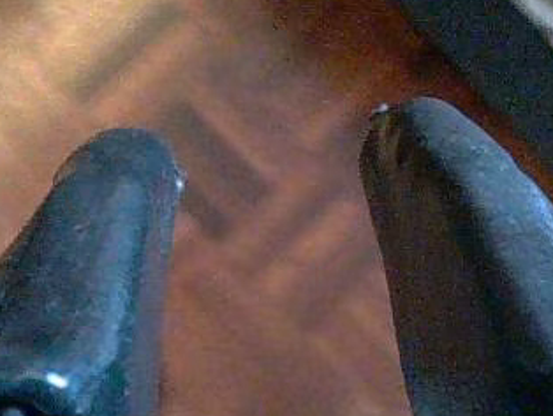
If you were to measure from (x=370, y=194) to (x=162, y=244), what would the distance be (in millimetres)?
38

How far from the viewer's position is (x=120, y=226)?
0.068m

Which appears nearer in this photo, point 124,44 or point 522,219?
point 522,219

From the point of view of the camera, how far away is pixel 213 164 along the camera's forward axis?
717 mm

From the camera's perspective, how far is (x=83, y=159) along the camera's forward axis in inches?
3.09

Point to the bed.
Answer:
(541, 118)

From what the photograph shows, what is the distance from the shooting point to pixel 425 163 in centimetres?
8.0

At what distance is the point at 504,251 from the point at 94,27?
2.221 feet

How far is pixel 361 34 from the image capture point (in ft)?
2.542

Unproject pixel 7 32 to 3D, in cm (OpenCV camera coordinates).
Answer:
(-25.7, -16.7, 66.9)

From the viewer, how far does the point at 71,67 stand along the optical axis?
68.0cm

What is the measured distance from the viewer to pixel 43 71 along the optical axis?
26.53 inches

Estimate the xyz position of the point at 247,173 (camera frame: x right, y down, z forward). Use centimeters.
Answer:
(-3.1, -3.5, 72.7)

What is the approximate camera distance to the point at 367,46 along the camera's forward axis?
0.775 m

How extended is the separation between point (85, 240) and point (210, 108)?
0.663m
